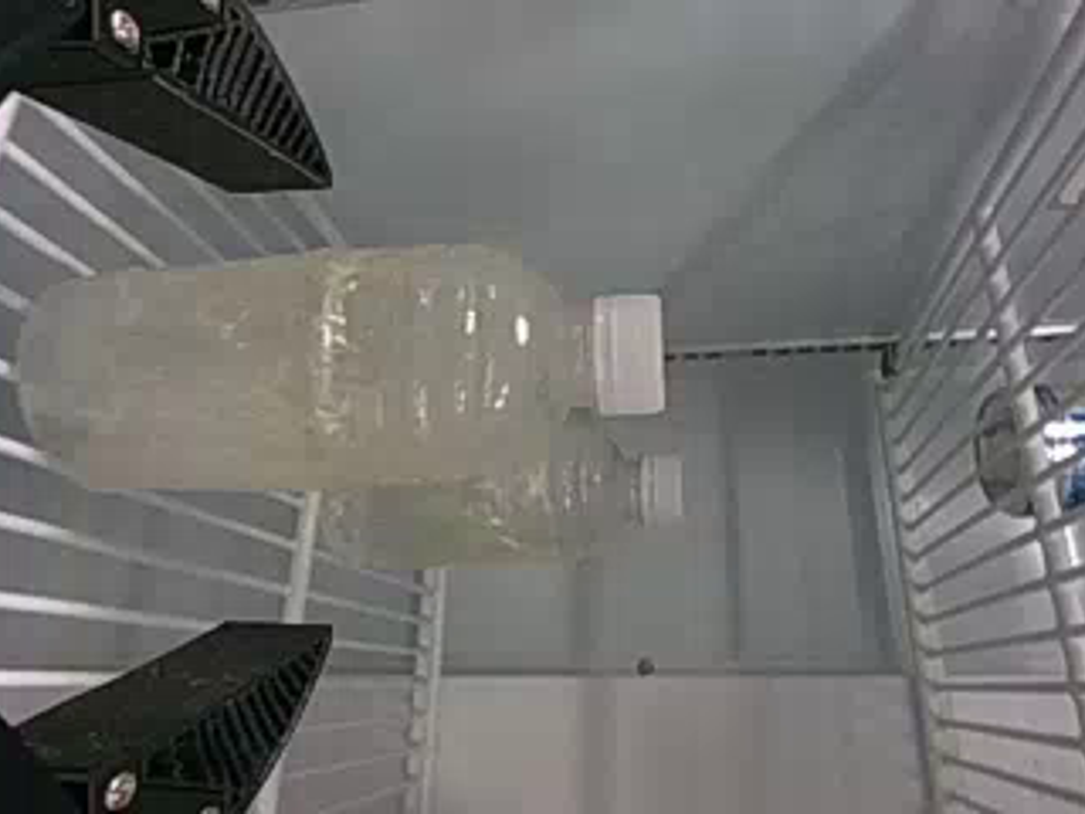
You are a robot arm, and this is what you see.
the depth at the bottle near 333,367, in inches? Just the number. 6.4
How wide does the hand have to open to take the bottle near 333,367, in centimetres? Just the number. 5.5
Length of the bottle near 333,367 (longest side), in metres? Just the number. 0.149
